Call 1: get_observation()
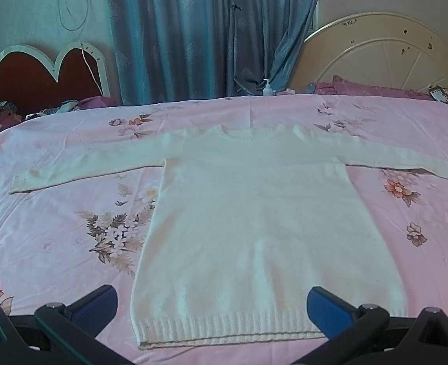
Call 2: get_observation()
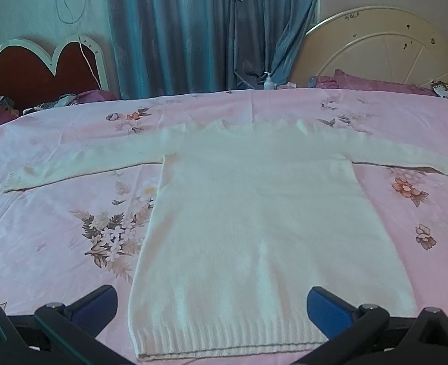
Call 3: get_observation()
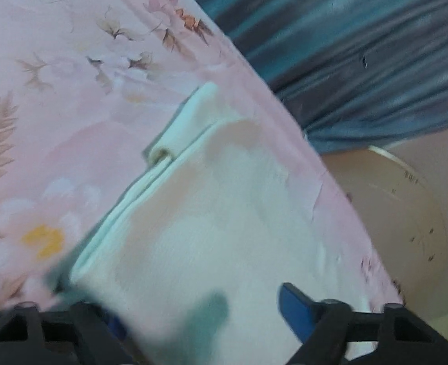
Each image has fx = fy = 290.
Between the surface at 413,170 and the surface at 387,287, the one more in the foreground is the surface at 387,287.
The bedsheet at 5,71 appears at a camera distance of 12.3 centimetres.
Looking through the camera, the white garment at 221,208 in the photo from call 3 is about 21.8 centimetres away.
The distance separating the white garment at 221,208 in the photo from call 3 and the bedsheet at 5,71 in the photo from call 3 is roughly 17.6 centimetres.
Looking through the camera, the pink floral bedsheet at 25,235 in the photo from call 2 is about 41.8 centimetres away.
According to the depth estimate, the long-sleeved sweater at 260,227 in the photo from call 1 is 43.9 centimetres from the camera.
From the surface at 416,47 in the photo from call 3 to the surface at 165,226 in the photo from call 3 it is 167.8 centimetres.
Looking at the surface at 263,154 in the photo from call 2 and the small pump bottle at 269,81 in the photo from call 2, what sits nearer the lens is the surface at 263,154 in the photo from call 2.
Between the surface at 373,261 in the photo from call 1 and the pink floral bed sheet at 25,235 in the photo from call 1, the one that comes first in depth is the surface at 373,261 in the photo from call 1.
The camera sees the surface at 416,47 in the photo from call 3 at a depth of 119.8 centimetres.
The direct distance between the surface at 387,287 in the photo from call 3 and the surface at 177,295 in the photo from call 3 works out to 71.5 centimetres.
